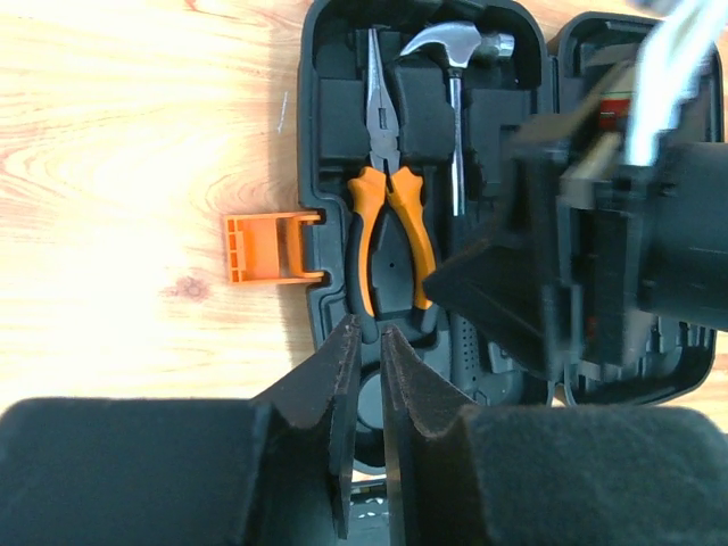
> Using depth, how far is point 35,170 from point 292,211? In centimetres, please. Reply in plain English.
Between point 35,170 and point 292,211, the distance is 11.9 centimetres.
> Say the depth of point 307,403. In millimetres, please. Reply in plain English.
The z-distance from the camera to point 307,403 is 79 millimetres.
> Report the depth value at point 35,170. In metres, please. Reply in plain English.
The estimated depth of point 35,170 from the camera is 0.200 metres.
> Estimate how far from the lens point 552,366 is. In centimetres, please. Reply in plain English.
From where the picture was taken, point 552,366 is about 16.4 centimetres away.
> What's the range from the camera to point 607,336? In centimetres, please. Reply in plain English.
From where the picture was taken, point 607,336 is about 14.1 centimetres away.
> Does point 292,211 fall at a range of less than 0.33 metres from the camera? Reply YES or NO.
YES
